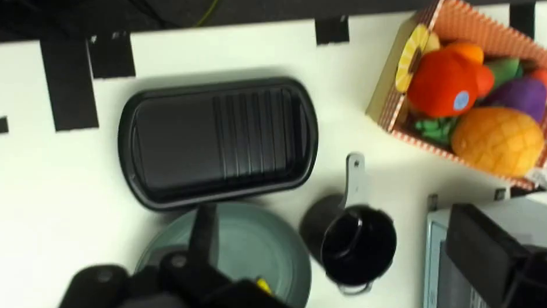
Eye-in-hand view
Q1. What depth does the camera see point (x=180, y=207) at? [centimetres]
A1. Maybe 53.1 cm.

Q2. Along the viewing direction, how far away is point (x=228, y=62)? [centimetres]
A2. It's about 55.6 cm away.

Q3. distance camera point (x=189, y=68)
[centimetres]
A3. 54.1 cm, roughly.

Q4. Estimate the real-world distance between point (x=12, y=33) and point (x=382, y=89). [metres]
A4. 1.093 m or so.

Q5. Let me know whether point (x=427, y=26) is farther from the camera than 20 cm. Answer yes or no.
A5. yes

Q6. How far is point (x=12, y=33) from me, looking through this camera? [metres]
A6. Around 1.183 m.

